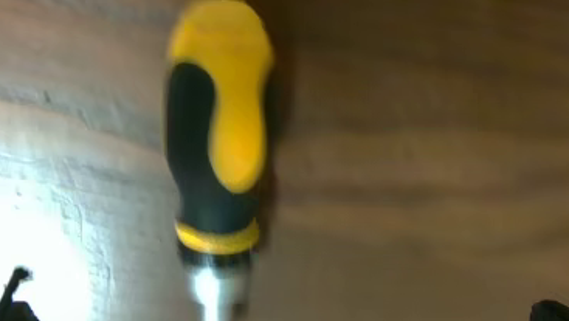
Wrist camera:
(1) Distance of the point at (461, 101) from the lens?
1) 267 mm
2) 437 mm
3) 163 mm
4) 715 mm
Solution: 3
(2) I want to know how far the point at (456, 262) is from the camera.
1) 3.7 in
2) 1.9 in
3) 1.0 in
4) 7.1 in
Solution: 4
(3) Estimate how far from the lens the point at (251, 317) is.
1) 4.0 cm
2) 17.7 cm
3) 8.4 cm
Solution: 2
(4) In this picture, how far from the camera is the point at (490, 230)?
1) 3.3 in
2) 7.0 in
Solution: 2
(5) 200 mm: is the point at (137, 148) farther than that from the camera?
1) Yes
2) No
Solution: 2
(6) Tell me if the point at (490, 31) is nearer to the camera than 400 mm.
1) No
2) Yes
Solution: 2
